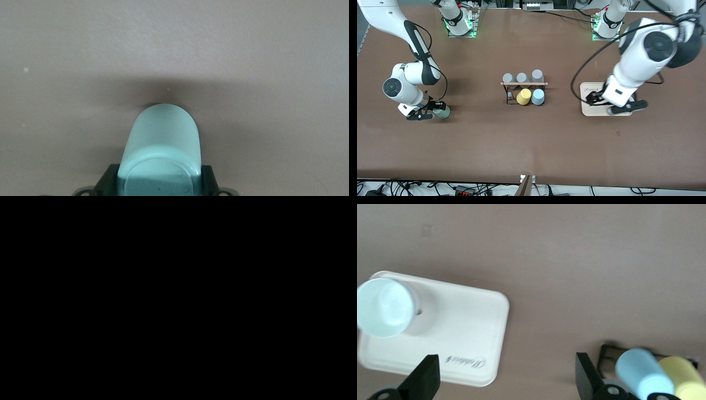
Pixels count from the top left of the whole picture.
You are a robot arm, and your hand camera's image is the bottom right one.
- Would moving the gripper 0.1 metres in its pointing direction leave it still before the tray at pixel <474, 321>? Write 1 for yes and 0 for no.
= 1
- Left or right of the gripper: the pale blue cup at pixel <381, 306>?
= left
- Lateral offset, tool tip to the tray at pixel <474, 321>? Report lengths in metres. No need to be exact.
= 0.10 to the left
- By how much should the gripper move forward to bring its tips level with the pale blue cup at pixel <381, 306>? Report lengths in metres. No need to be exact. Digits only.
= 0.33
